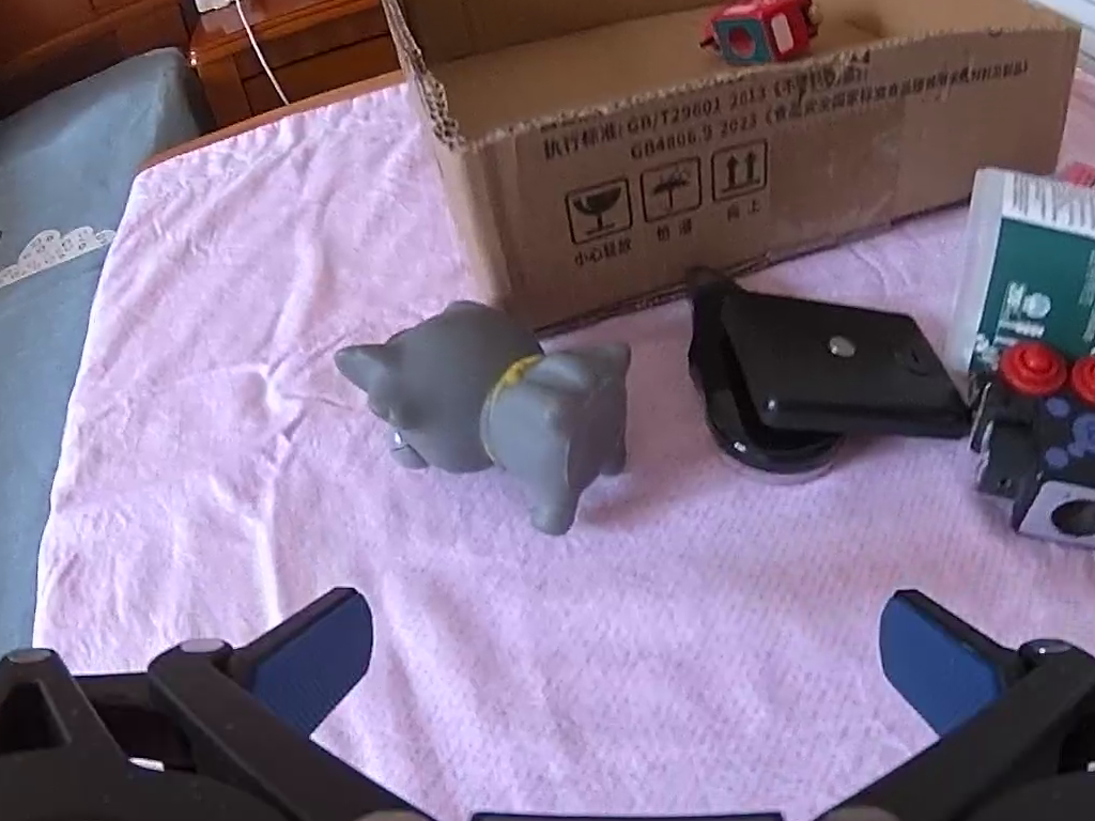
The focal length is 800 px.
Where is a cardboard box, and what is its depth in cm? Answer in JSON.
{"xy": [608, 160], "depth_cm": 22.4}
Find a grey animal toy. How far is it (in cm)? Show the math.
Location: (465, 387)
Edges: (340, 371), (624, 449)
Size in pixels = √((624 − 340)² + (449 − 371)²) = 295 px
Actual size ≈ 8.0 cm
Depth = focal length × actual size ÷ size in pixels = 800 × 8.0 ÷ 295 = 21.7 cm
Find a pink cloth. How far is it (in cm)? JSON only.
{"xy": [679, 657], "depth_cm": 18.3}
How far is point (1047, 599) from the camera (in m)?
0.18
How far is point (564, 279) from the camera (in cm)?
24.8
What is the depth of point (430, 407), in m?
0.20
